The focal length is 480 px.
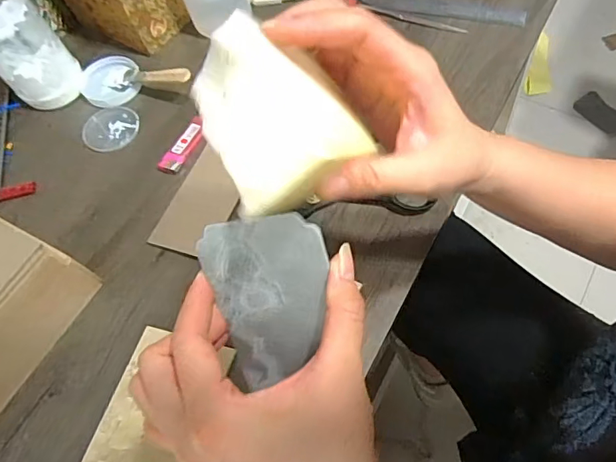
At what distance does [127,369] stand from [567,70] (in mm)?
1520

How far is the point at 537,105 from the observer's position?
4.533 ft

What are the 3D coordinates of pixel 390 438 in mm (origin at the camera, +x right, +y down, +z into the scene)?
(177, 441, 983)

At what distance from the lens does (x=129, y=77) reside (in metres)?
0.601

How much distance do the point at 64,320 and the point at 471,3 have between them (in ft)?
1.952

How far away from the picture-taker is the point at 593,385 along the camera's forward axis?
10.27 inches

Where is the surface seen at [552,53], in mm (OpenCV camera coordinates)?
(777, -564, 1446)

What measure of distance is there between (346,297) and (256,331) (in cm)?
6.2

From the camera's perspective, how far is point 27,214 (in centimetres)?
54.8

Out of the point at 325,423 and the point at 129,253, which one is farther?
the point at 129,253

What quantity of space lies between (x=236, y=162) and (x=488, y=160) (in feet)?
0.530

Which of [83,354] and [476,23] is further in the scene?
[476,23]

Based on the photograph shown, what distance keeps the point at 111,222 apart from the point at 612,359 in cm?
47.7

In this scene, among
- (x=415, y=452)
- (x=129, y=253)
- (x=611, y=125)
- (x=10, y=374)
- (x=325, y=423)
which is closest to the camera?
(x=325, y=423)

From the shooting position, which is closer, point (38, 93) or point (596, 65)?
point (38, 93)

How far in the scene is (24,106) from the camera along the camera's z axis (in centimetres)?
62.0

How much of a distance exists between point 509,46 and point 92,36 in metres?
0.553

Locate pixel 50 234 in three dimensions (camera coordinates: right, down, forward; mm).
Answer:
(-264, 5, 531)

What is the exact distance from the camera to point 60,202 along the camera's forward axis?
554mm

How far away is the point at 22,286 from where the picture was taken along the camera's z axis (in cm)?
42.2

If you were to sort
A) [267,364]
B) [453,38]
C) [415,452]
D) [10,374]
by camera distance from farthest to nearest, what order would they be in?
[415,452]
[453,38]
[10,374]
[267,364]

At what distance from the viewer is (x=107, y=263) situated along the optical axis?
1.651 feet

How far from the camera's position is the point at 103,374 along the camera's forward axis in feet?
1.467
